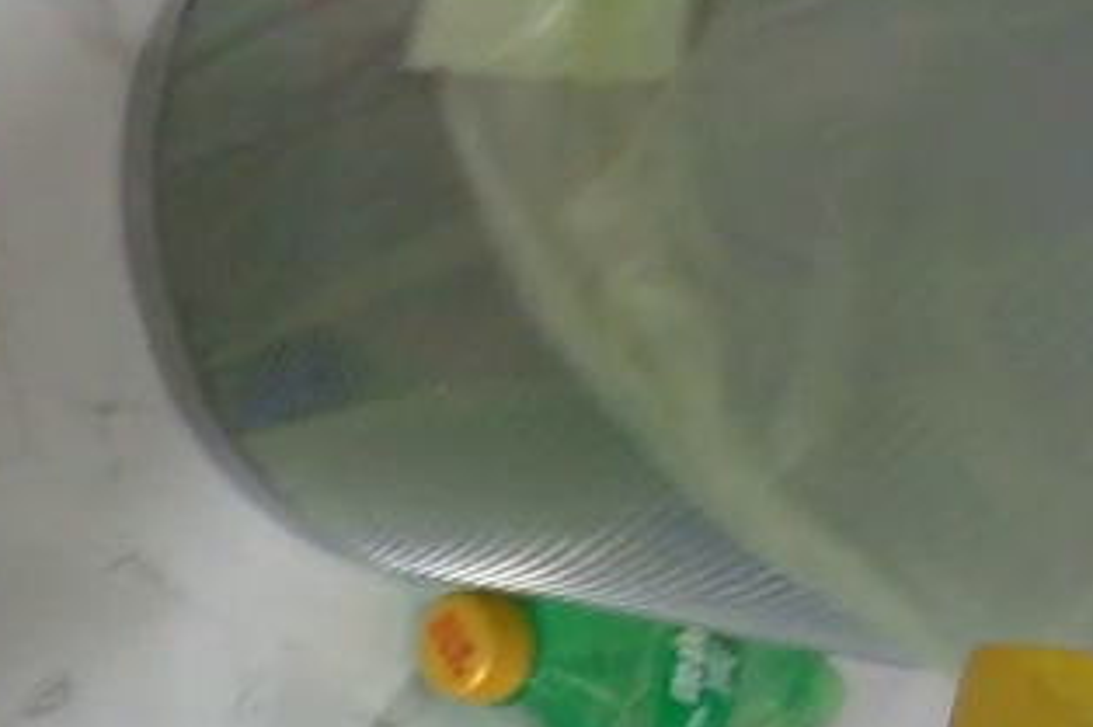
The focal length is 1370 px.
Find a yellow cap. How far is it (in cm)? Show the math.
Pixel: (478, 638)
Edges: (422, 648), (534, 648)
Span in pixels = 534 - 422 = 112 px
Physical span ≈ 3.1 cm
Distance from the camera = focal length · physical span / span in pixels = 1370 · 3.1 / 112 = 37.9 cm
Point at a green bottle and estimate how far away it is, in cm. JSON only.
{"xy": [617, 686], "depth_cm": 38.9}
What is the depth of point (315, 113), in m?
0.29
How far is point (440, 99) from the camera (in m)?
0.25
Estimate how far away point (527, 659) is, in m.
0.37
